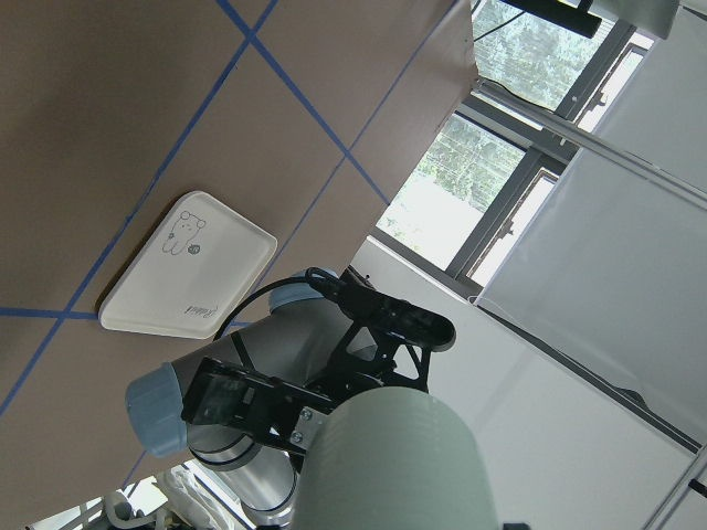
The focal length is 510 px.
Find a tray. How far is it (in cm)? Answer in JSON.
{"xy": [189, 271], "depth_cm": 76.9}
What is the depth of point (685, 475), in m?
1.096
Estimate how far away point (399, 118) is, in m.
1.081
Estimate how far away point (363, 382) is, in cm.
35.1
